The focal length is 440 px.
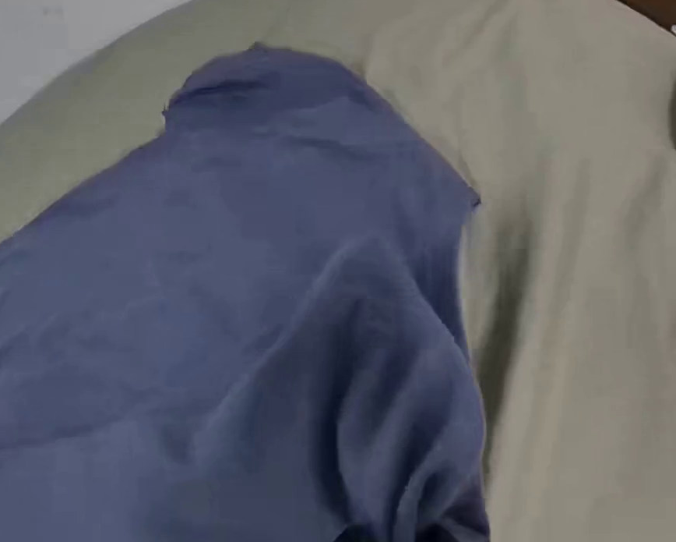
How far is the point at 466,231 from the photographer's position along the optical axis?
0.772 ft

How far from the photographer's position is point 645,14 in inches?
13.56

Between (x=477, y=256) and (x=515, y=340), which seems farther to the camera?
(x=477, y=256)

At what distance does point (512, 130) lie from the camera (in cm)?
27.1

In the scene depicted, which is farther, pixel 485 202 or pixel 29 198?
pixel 29 198

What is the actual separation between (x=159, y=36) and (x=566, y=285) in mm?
845

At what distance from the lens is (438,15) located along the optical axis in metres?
0.414

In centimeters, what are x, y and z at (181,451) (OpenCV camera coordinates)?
(-8.2, 8.8, 20.4)

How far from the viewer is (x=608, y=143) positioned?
0.243m

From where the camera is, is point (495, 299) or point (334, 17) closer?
point (495, 299)

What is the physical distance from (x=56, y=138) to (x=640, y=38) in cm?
76.0

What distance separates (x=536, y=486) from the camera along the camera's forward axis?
144mm

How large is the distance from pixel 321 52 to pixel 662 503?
0.454m

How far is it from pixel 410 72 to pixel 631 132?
0.594ft

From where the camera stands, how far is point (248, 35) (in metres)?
0.536

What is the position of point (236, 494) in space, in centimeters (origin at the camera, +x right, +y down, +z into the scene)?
(-4.9, 10.0, 18.2)

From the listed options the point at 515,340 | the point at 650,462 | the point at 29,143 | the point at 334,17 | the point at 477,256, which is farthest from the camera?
the point at 29,143

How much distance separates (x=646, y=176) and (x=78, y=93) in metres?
0.889

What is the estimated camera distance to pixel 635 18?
13.47 inches

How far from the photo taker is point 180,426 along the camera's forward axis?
213mm

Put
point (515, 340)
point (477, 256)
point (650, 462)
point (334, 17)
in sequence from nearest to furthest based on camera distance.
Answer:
point (650, 462) < point (515, 340) < point (477, 256) < point (334, 17)

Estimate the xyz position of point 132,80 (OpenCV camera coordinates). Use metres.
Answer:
(-0.317, -0.299, 0.607)
